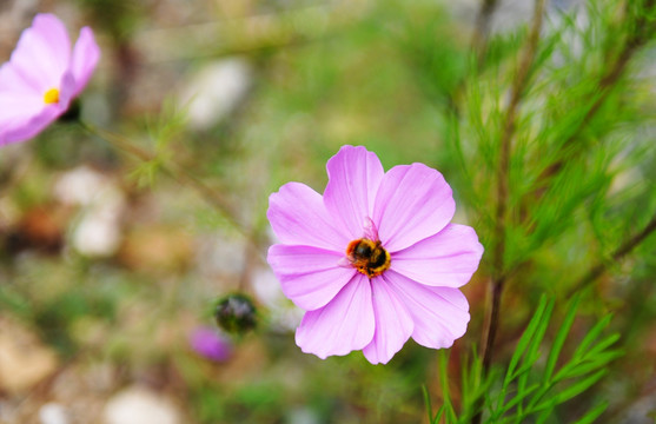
Prompt: distance from the orange flower center at x=369, y=257 to the pink petal at x=352, y=187?
Options: 3.6 inches | 7.3 inches | 0.8 inches | 1.7 inches
Response: 0.8 inches

Prompt: What's the overall length of the pink petal at x=352, y=187?
Options: 0.5 inches | 1.0 inches
Response: 1.0 inches

Prompt: How far should the jaws open to grab the orange flower center at x=369, y=257?
Response: 0.5 inches.

